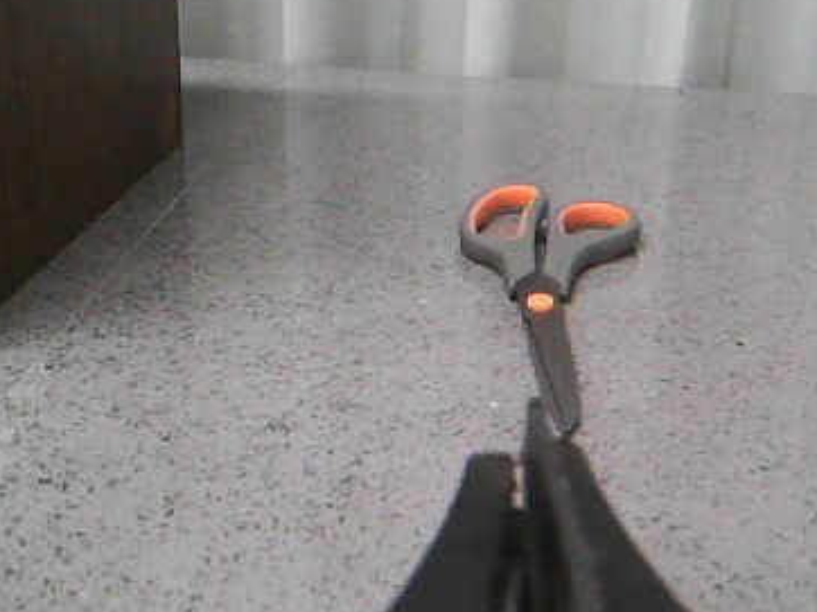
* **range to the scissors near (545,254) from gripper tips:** 34.2cm
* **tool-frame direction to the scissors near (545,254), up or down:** down
